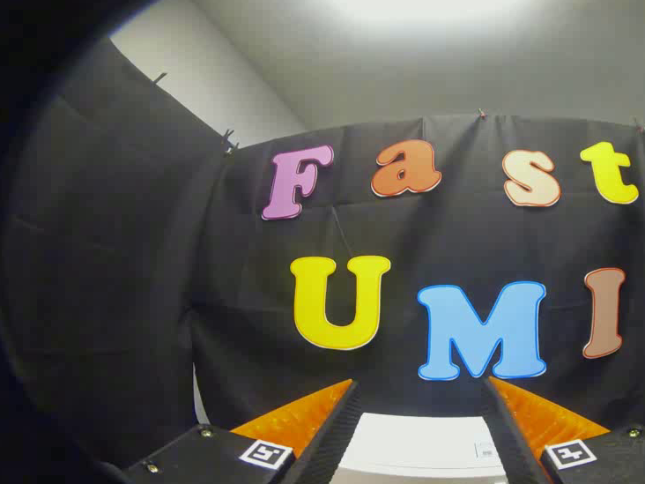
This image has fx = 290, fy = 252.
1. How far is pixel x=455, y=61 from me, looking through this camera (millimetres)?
Depth: 1470 mm.
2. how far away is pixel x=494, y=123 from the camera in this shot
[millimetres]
I'd say 793 mm.
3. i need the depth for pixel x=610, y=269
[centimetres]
Approximately 47.8 cm.
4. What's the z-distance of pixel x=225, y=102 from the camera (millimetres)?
Around 1636 mm.
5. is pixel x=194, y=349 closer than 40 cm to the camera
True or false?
false
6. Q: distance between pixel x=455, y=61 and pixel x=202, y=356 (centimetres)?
~234.1 cm
